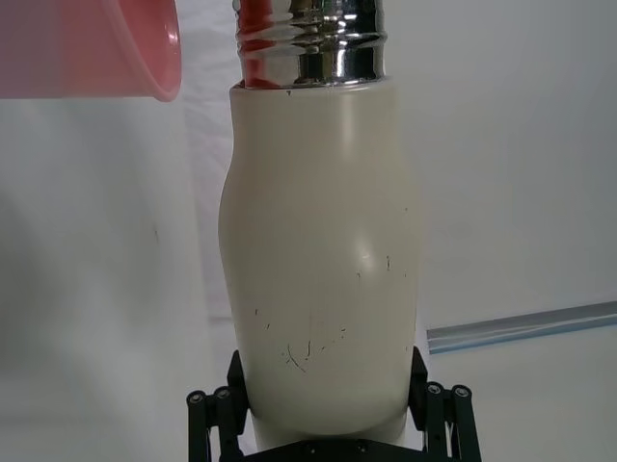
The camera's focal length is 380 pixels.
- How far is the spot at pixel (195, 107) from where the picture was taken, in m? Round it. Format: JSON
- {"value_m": 0.58}
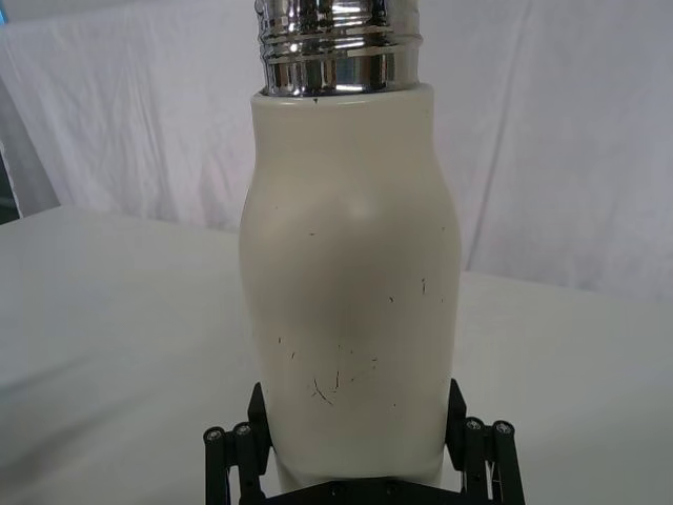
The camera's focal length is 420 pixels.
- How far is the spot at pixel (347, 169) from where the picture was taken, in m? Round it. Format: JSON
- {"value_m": 0.10}
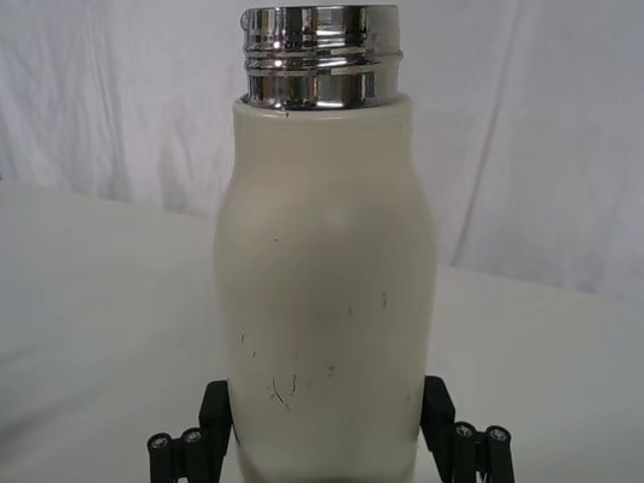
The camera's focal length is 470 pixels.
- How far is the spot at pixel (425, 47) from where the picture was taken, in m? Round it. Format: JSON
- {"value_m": 0.46}
